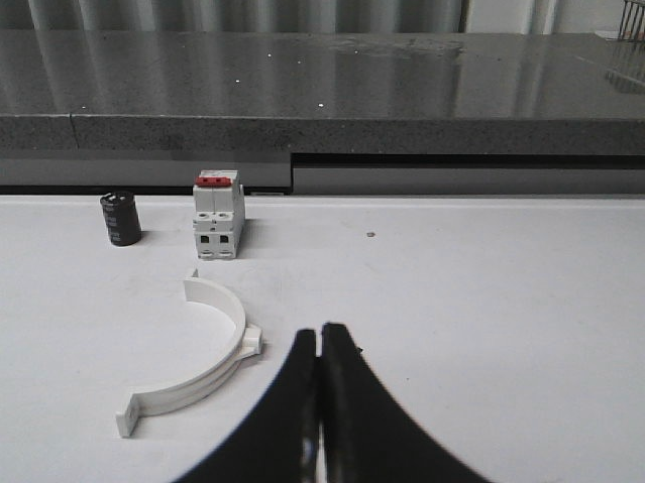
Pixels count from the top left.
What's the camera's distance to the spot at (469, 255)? 0.475 m
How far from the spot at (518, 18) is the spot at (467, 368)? 0.909 m
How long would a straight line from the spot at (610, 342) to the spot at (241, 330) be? 0.271 m
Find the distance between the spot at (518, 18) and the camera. 1.014 m
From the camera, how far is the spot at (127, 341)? 0.373 m
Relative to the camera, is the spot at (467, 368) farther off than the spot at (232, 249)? no
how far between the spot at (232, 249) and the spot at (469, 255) 0.224 m
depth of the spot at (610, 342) 0.374 m
